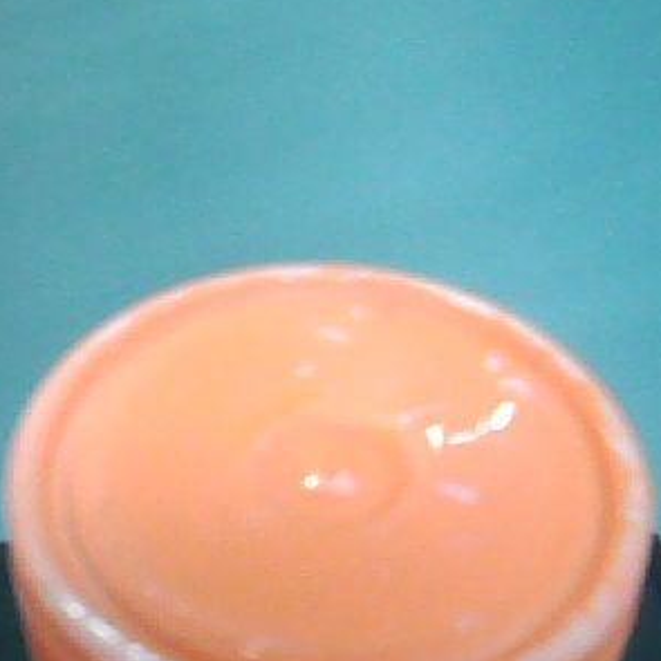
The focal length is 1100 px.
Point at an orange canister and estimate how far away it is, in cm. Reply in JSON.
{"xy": [330, 478], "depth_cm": 9.9}
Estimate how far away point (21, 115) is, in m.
1.810
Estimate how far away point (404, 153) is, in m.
1.673
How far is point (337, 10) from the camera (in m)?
1.939
